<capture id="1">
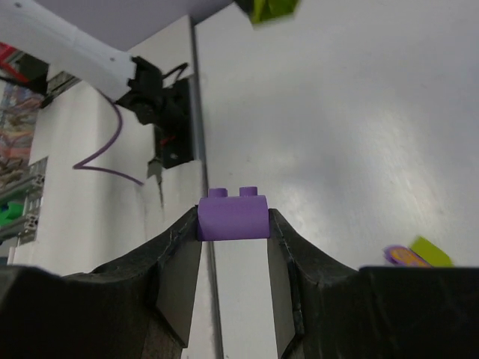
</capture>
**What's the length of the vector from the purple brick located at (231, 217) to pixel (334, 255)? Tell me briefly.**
~0.30 meters

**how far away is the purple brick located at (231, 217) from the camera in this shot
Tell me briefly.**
Its depth is about 0.13 meters.

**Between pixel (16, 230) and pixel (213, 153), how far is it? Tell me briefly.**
I'd say 0.60 meters.

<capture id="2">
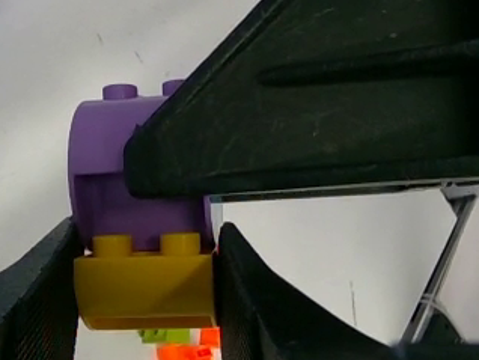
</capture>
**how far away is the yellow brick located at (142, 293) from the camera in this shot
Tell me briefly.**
Somewhere near 0.13 meters.

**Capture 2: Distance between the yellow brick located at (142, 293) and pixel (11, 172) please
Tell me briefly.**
0.28 meters or so.

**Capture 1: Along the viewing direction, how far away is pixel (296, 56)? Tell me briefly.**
I'd say 0.52 meters.

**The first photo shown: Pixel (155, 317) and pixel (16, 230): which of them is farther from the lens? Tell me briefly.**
Pixel (16, 230) sits farther back.

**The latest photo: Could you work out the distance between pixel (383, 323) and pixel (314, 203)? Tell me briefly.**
The distance is about 0.14 meters.

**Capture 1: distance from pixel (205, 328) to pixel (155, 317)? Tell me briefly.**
About 0.41 meters apart.

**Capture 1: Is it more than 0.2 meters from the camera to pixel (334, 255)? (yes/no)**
Yes.

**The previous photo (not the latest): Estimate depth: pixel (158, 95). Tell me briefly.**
I'd estimate 0.51 meters.

